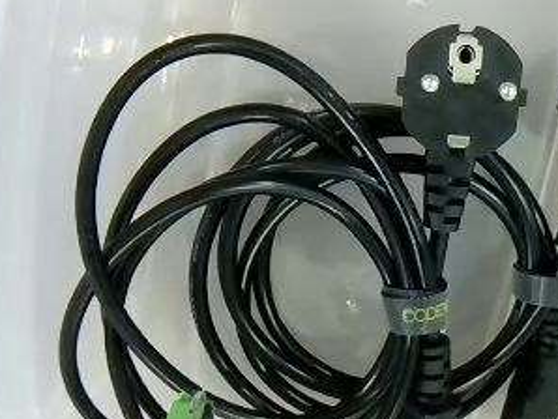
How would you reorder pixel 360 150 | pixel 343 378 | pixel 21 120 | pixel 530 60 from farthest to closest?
pixel 343 378 → pixel 530 60 → pixel 360 150 → pixel 21 120

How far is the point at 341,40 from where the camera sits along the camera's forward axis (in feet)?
0.75

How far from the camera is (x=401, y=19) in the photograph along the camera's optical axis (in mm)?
226

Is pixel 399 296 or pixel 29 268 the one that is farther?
pixel 399 296

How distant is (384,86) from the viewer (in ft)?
0.76

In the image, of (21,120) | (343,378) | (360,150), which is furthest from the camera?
(343,378)

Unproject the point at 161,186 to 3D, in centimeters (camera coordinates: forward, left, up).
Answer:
(23.4, 4.1, 0.8)

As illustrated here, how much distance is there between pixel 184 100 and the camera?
0.23 m

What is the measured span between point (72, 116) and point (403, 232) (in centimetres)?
10.4

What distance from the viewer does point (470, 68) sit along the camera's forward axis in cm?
17.0

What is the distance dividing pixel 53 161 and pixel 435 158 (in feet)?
0.35

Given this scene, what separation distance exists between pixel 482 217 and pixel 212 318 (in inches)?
4.01

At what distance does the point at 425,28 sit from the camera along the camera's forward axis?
0.23 meters

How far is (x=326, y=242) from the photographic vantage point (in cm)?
24.2

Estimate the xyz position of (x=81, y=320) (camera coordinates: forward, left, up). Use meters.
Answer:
(0.216, 0.066, -0.036)

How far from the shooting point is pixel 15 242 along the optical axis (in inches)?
6.88

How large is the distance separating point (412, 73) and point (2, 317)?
0.13m

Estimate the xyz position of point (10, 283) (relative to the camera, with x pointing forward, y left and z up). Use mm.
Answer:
(175, 74, -19)

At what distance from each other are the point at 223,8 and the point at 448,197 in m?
0.10

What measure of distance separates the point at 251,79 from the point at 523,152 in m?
0.10

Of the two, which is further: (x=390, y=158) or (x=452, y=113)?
(x=390, y=158)

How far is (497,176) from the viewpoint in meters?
0.21

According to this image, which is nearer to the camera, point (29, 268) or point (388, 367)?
point (29, 268)
